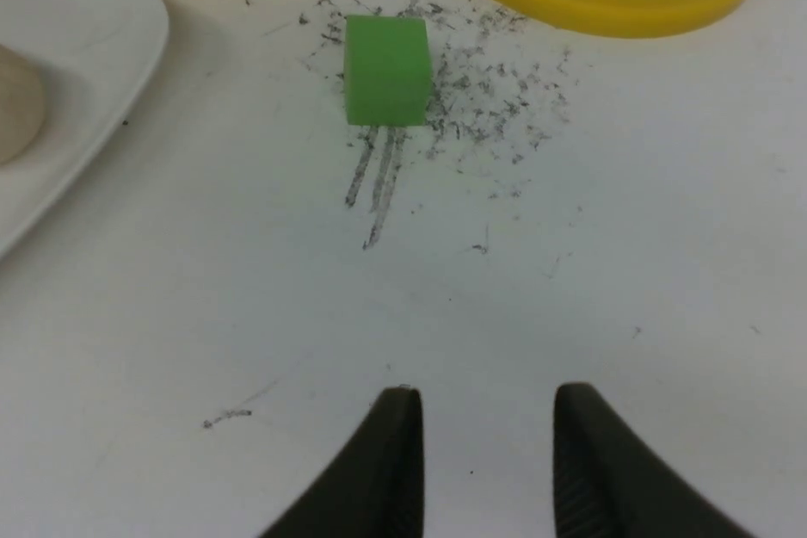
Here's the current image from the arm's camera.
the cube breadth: 3.6 centimeters
